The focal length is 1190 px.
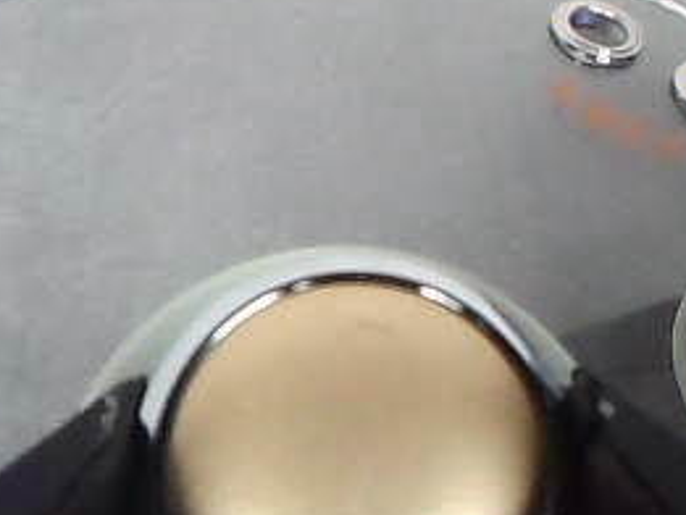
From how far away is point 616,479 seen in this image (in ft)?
0.35

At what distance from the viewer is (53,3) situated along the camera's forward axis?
700 mm

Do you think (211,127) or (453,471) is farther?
(211,127)

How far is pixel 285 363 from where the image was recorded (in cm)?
11.5

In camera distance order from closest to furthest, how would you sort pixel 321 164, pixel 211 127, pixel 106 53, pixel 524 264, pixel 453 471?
1. pixel 453 471
2. pixel 524 264
3. pixel 321 164
4. pixel 211 127
5. pixel 106 53

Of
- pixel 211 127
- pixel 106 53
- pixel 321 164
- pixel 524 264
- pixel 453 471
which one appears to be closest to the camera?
pixel 453 471

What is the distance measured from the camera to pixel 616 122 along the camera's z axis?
19.79 inches

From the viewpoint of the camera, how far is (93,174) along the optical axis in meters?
0.62

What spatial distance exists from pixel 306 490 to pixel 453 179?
42.4 centimetres

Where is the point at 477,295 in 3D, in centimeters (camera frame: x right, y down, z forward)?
(1.3, 0.4, 11.8)

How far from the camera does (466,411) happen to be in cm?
11.2

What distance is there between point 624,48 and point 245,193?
0.19 m

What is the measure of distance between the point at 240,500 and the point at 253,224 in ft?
1.50

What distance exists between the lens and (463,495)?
0.11 metres

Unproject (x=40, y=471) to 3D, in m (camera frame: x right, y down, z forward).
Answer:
(-0.027, 0.019, 0.107)

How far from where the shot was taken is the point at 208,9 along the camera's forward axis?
63.9 cm

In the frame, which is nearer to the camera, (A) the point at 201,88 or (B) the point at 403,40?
(B) the point at 403,40

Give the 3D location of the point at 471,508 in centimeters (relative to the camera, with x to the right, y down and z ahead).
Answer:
(1.2, 2.2, 10.9)

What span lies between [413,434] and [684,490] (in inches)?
0.96

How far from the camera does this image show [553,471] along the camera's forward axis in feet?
0.38

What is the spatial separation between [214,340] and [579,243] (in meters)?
0.39

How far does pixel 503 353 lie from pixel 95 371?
0.47 m
